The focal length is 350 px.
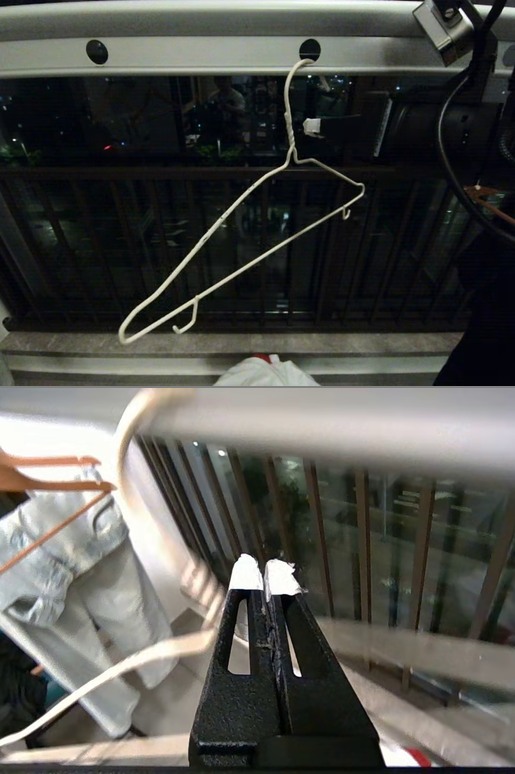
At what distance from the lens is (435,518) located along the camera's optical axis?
0.654 m

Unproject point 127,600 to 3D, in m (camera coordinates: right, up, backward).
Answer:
(-0.394, -0.060, -1.032)

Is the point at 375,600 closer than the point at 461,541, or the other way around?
the point at 461,541

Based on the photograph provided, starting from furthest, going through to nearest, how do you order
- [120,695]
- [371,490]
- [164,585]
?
[164,585] → [120,695] → [371,490]

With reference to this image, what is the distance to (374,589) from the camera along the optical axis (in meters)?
0.912

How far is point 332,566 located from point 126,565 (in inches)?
23.04

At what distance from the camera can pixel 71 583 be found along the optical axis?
0.895 meters

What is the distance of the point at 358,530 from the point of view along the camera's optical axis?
0.808 metres

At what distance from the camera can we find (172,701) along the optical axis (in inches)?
65.52

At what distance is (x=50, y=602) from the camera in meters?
0.797

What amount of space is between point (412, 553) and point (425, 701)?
55.8 centimetres

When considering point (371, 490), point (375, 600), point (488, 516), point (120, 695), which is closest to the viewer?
point (488, 516)

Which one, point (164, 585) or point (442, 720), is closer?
point (442, 720)

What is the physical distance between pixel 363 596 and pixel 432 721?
0.465 metres

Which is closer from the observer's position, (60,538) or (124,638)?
(60,538)

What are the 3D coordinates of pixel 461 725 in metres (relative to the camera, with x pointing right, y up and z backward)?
(0.568, -0.405, -1.013)

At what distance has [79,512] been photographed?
2.650ft

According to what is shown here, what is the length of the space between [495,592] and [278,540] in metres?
0.550

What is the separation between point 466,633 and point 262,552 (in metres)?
0.608

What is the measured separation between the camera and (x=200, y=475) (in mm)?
1121

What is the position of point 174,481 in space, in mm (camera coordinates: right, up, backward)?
(-307, 372, -1281)

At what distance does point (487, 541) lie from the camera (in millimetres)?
622

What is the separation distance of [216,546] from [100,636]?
0.571 metres
